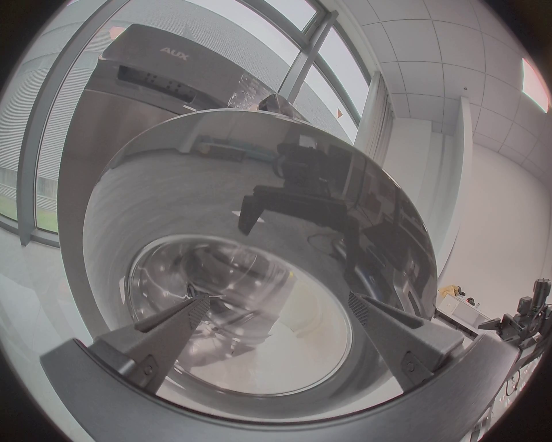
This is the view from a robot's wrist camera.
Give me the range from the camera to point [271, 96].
Point [271, 96] sits about 20.7 cm away.

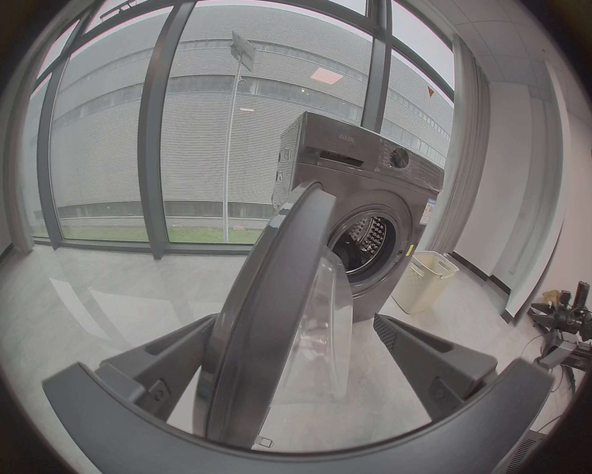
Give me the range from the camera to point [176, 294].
Point [176, 294] sits about 74.5 cm away.

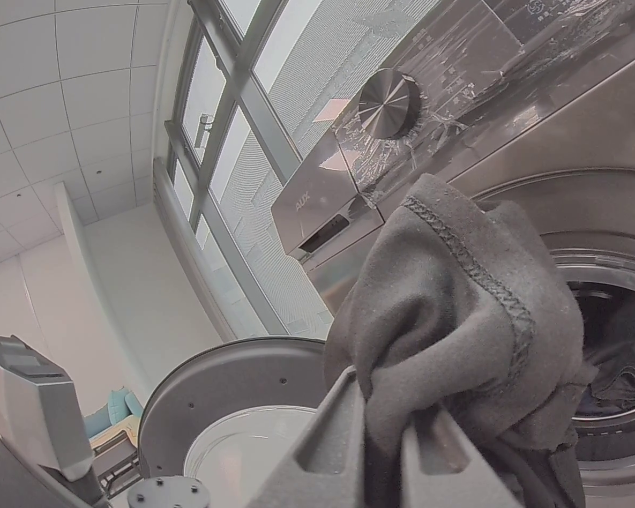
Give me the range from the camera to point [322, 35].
Point [322, 35] sits about 107.5 cm away.

